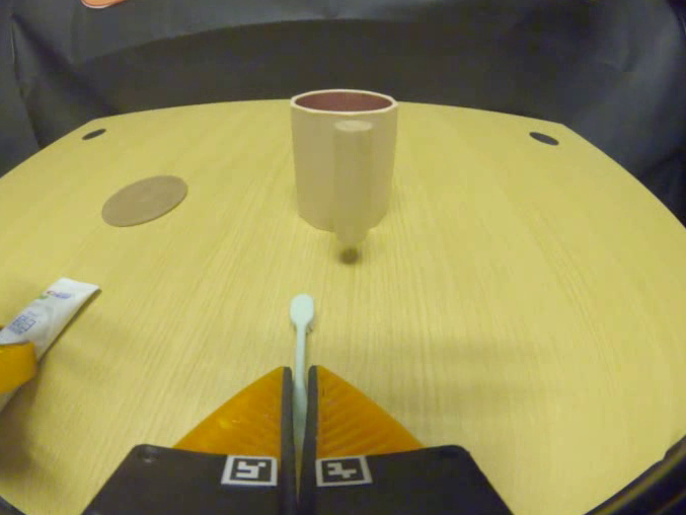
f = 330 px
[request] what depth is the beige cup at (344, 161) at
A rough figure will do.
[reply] 17 cm
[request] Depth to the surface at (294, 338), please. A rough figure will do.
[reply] 18 cm
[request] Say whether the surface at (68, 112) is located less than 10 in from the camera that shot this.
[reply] no
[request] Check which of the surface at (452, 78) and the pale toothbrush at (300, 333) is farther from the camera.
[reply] the surface at (452, 78)
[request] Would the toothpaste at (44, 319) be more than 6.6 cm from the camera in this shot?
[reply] yes
